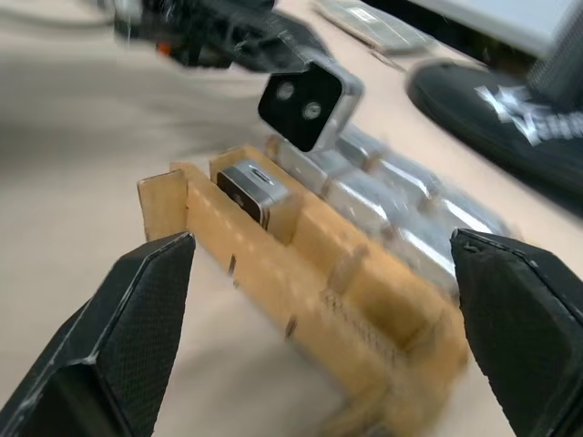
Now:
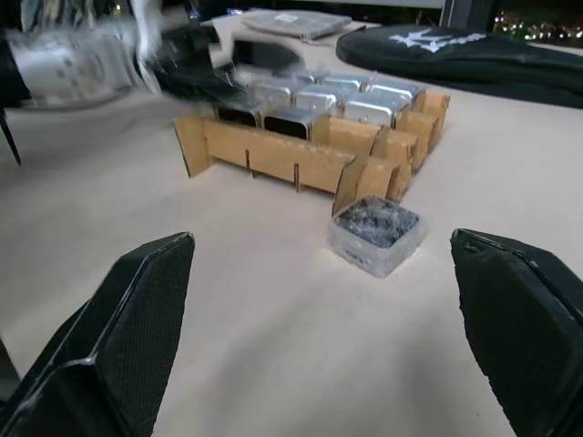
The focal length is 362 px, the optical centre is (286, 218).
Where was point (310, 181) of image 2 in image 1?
[305, 344]
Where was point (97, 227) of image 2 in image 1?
out of view
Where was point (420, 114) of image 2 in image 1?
hidden
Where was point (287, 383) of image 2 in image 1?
out of view
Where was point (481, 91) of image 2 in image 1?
[572, 217]
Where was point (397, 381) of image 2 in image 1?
out of view
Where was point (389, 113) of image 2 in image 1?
hidden
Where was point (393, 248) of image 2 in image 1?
out of view
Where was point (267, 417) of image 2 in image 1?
out of view
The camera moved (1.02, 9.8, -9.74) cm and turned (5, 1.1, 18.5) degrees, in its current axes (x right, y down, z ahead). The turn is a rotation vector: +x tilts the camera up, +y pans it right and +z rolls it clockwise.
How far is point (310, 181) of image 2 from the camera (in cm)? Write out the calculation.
Same point in image 1: (305, 344)
Lens distortion: small
Corrected for the turn = (305, 344) rotated by (-5, -1.1, -18.5) degrees = (344, 368)
Disparity in y = 368 - 181 = 187 px
Pixels from centre = 368 - 218 = 150 px
Depth = (focal length * move down - pixels from centre * move ahead) / disparity = (362 * 9.8 - 150 * (-9.74)) / 187 = (3547.6 - (-1461)) / 187 = 5008.6 / 187 = 26.8 cm
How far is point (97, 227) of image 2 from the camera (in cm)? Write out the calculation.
Same point in image 1: out of view, so can't triangulate
Estimated depth: about 25.2 cm
